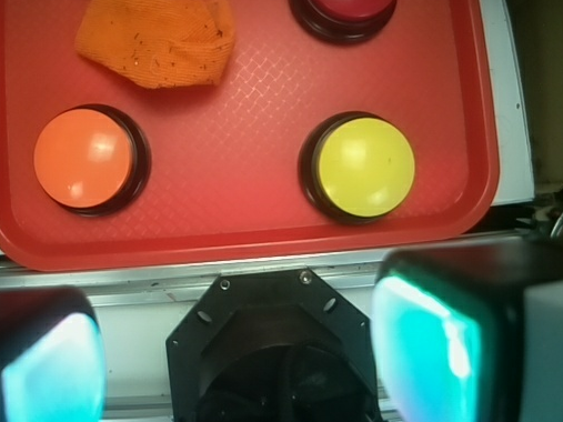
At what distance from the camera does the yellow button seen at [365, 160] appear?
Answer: about 26.2 centimeters
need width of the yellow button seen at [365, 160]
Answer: about 7.2 centimeters
